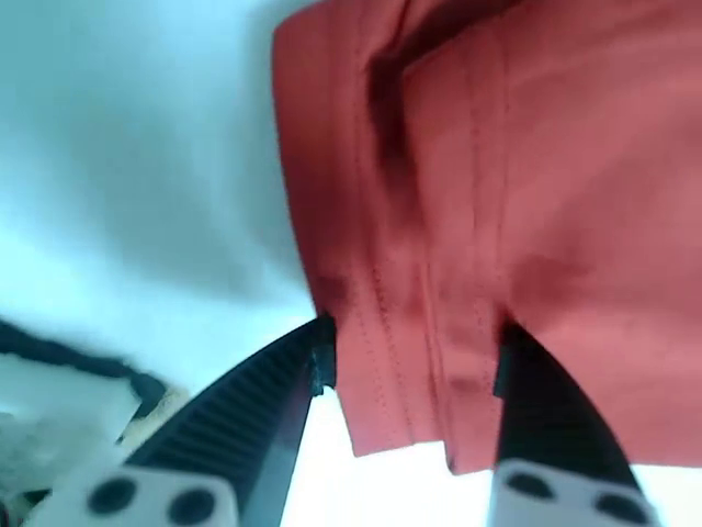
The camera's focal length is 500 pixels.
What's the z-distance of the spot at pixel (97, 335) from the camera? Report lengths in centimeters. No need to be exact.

Approx. 14 centimeters

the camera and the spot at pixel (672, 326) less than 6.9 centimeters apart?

No

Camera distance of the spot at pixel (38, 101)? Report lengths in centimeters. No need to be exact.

Approx. 11 centimeters

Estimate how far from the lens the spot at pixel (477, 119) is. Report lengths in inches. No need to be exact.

Approx. 4 inches

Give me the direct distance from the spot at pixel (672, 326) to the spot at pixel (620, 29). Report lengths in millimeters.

Approx. 76 millimeters

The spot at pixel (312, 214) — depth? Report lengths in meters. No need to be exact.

Approx. 0.12 meters

